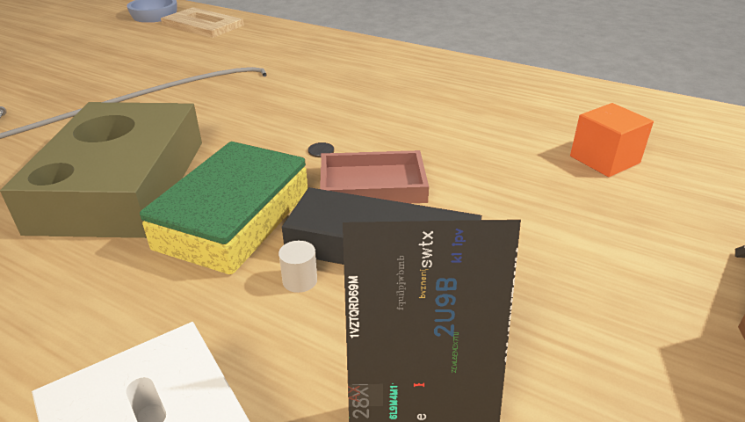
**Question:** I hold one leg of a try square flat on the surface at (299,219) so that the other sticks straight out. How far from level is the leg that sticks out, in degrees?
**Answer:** about 90 degrees

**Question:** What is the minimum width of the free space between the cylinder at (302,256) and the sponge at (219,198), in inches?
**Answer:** about 1.0 inches

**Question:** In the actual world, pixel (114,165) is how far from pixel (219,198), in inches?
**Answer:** about 2.9 inches

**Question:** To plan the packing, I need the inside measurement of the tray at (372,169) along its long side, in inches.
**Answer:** about 2.5 inches

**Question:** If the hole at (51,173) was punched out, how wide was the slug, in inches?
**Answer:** about 1.0 inches

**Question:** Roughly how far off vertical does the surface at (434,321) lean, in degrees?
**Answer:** about 13 degrees

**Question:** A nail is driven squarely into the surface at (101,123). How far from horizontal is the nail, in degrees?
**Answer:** about 0 degrees

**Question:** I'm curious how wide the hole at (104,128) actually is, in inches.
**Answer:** about 1.6 inches

